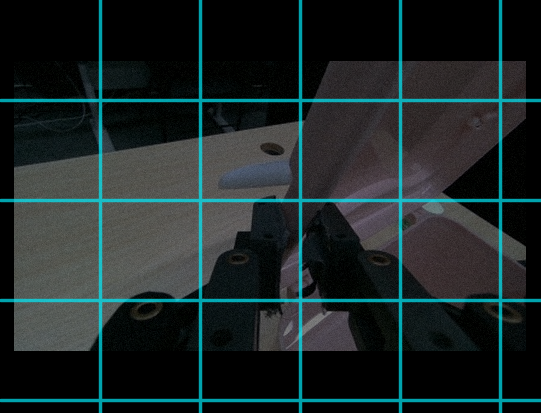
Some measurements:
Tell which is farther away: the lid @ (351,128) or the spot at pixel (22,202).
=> spot at pixel (22,202)
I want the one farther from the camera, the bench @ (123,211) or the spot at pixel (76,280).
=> bench @ (123,211)
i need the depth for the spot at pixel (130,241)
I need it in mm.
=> 313
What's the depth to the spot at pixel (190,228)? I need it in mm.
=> 344
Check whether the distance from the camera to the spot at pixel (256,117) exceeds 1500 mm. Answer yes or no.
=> yes
